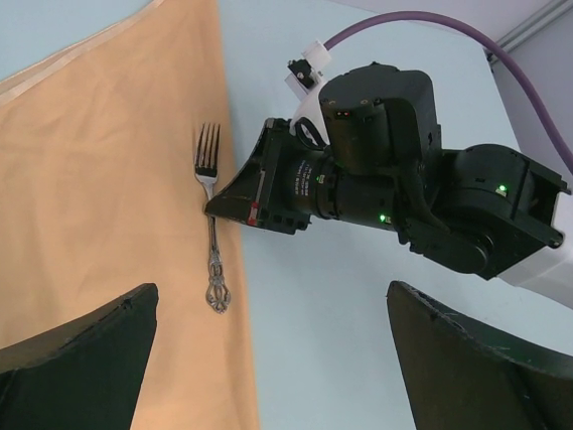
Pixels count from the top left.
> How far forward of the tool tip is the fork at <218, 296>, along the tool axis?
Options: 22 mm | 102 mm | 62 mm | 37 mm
102 mm
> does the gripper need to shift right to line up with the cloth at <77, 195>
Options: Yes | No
No
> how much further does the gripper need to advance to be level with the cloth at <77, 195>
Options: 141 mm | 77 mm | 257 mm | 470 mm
141 mm
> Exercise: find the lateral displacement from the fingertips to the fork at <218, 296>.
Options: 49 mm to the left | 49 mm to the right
49 mm to the left
